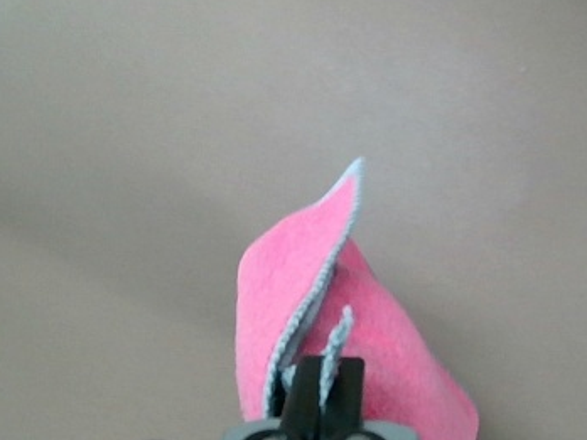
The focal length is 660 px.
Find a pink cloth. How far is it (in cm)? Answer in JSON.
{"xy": [302, 270], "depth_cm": 19.2}
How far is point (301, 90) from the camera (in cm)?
51.7
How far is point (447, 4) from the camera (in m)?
0.515
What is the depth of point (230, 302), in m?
0.498
